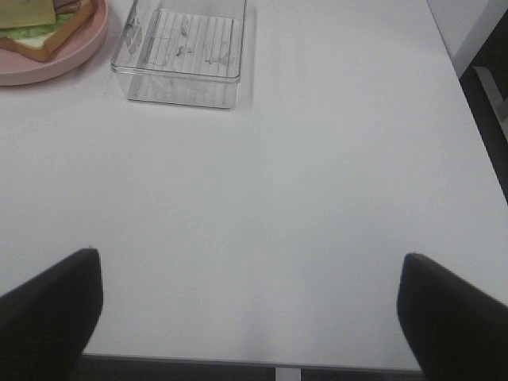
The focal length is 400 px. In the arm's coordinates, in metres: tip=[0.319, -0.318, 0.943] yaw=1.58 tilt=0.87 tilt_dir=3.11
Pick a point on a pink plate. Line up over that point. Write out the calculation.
Pink plate: at (18, 69)
Going straight down, the gripper lands at: (234, 349)
Gap right in the picture ≈ -0.241 m
Gap up in the picture ≈ 0.288 m
Picture right, in the arm's axes = (cos(yaw), sin(yaw)) = (cos(1.58), sin(1.58)) = (-0.009, 1.000)
Picture up, in the arm's axes = (-sin(yaw), cos(yaw)) = (-1.000, -0.009)
Move = gap right × picture right + gap up × picture up = -0.241 × (-0.009, 1.000) + 0.288 × (-1.000, -0.009) = (-0.286, -0.244) m
New position = tip + move = (0.319, -0.318) + (-0.286, -0.244) = (0.033, -0.562) m
Length of the move = √((-0.286)² + (-0.244)²) = 0.376 m
Lined up to begin with (within 0.02 m)? 0.376 ≥ 0.02, so no
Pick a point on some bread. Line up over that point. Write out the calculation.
Bread: at (37, 48)
Going straight down, the gripper lands at: (234, 349)
Gap right in the picture ≈ -0.219 m
Gap up in the picture ≈ 0.304 m
Picture right, in the arm's axes = (cos(yaw), sin(yaw)) = (cos(1.58), sin(1.58)) = (-0.009, 1.000)
Picture up, in the arm's axes = (-sin(yaw), cos(yaw)) = (-1.000, -0.009)
Move = gap right × picture right + gap up × picture up = -0.219 × (-0.009, 1.000) + 0.304 × (-1.000, -0.009) = (-0.302, -0.222) m
New position = tip + move = (0.319, -0.318) + (-0.302, -0.222) = (0.017, -0.540) m
Length of the move = √((-0.302)² + (-0.222)²) = 0.375 m
Lined up to begin with (within 0.02 m)? 0.375 ≥ 0.02, so no
